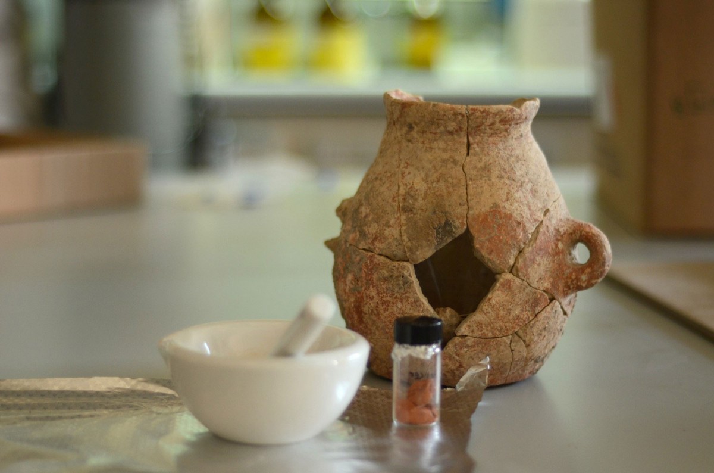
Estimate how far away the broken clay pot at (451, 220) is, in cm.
57.1
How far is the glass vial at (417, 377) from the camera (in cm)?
51.4
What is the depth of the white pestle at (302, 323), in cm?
44.9
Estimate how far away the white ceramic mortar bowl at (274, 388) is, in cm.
45.9
